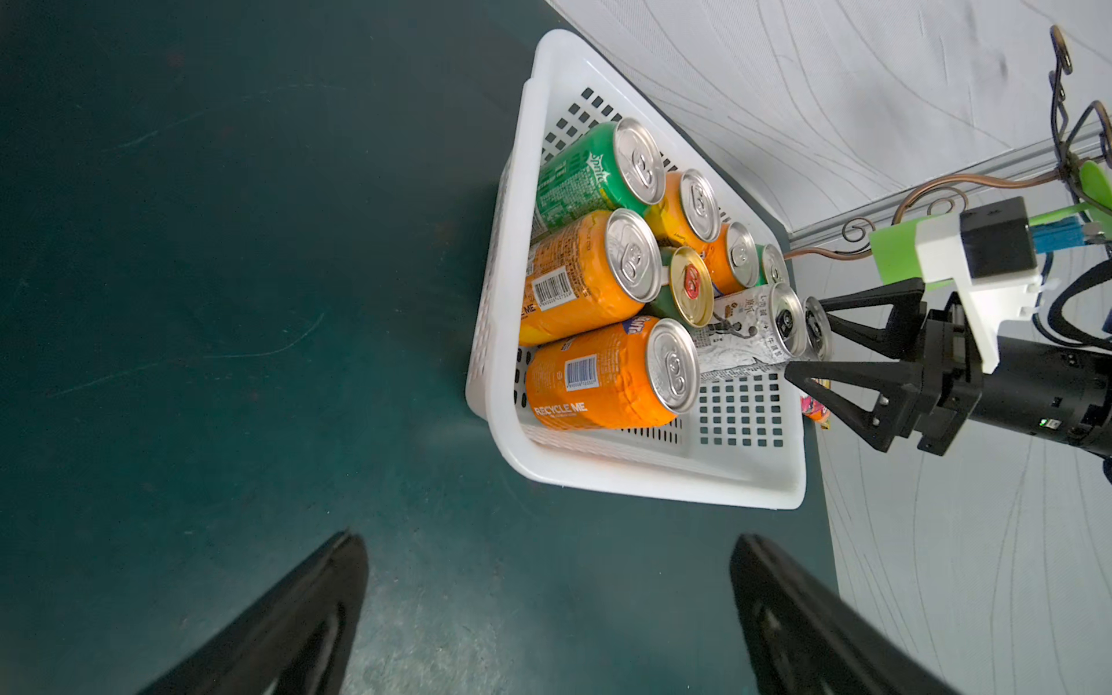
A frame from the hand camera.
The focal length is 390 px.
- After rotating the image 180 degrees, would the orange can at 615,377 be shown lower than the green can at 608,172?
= no
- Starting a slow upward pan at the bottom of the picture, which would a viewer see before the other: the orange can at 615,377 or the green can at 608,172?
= the orange can
